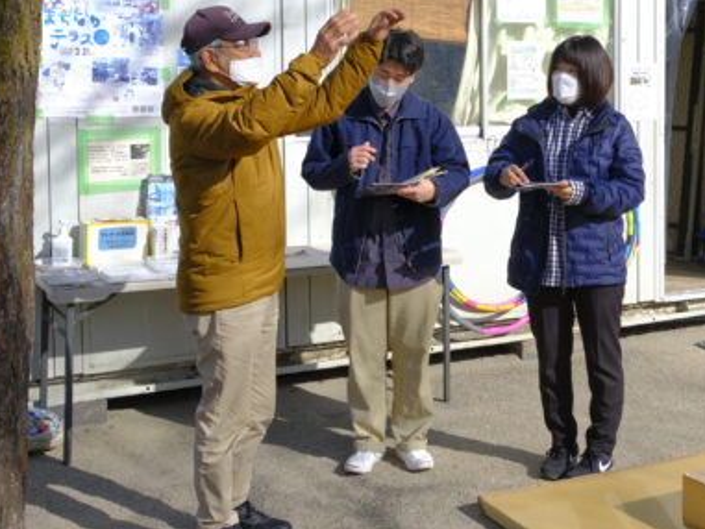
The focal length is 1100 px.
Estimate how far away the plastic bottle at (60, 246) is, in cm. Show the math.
Edge pixels: (62, 221), (62, 266)
Actual size ≈ 20.9 cm
Apparent size = 266 - 221 = 45 px
Distance from the camera = focal length × actual size / apparent size = 1100 × 20.9 / 45 = 510.9 cm
